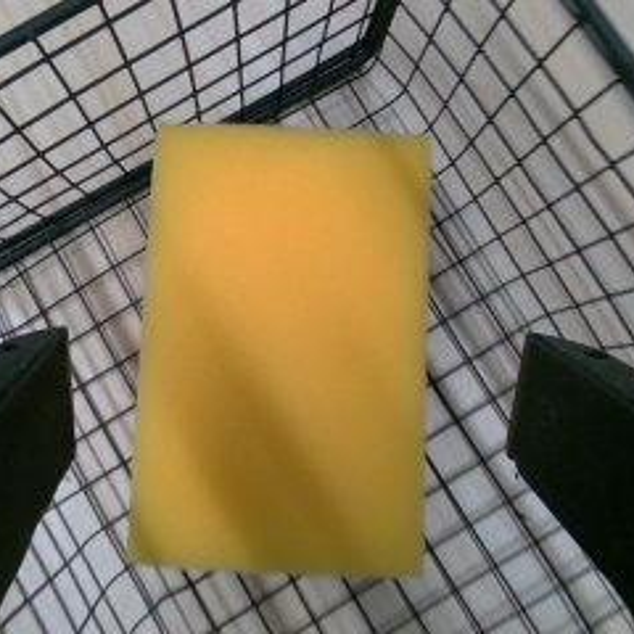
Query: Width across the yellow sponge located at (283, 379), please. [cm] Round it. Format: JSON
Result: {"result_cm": 7}
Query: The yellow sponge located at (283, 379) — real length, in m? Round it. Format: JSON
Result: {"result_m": 0.10}
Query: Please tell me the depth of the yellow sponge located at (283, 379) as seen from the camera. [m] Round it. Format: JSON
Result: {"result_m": 0.14}
